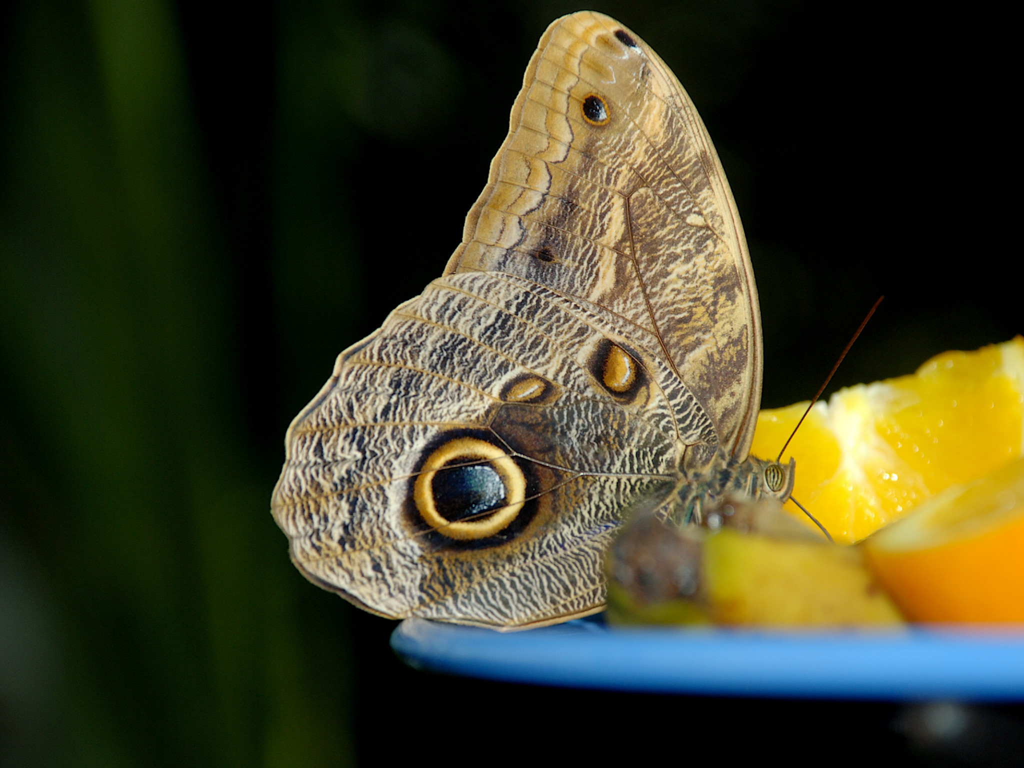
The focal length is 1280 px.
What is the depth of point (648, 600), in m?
0.13
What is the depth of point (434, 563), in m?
0.18
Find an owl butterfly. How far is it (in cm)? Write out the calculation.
Pixel: (544, 366)
Opposite edges: (400, 616), (692, 104)
Size in pixels = √((692 - 400)² + (616 - 104)²) = 589 px
True size ≈ 8.8 cm
Depth = focal length × true size / size in pixels = 1280 × 8.8 / 589 = 19.1 cm
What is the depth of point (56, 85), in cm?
25.1
